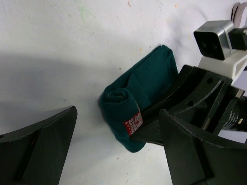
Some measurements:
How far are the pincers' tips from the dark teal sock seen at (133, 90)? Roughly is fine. 0.05 metres.
